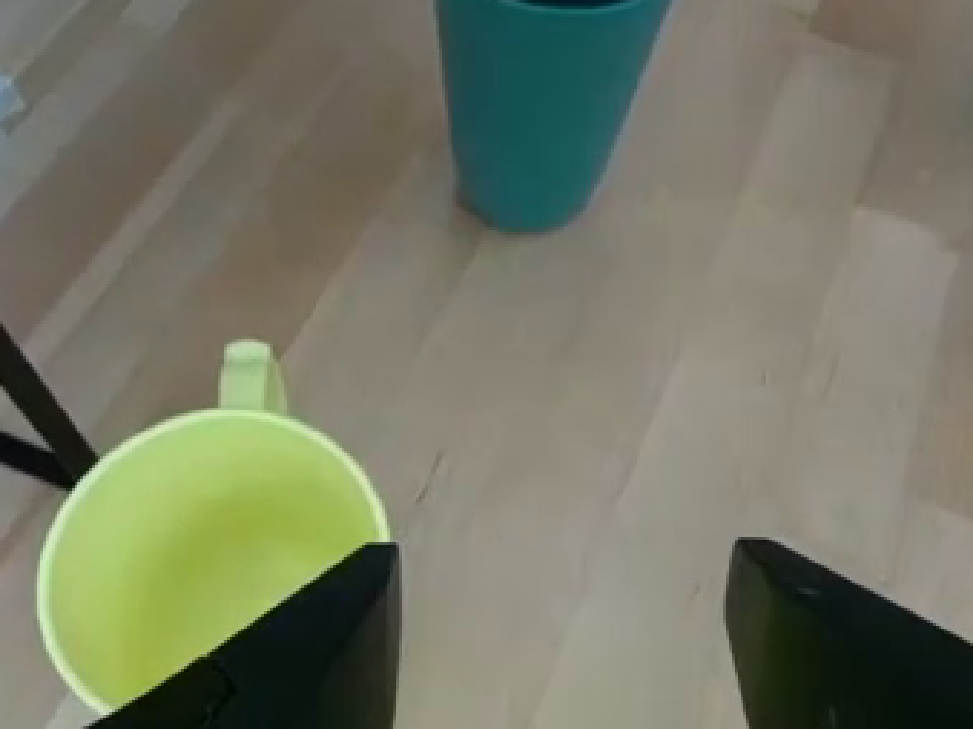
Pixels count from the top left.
**Is a left pan the correct fix for the handle at (254, 388) being off-centre?**
yes

**If the robot turned its wrist camera as little as possible so that the handle at (254, 388) just slipped out of view, would it turn left or right?**
right

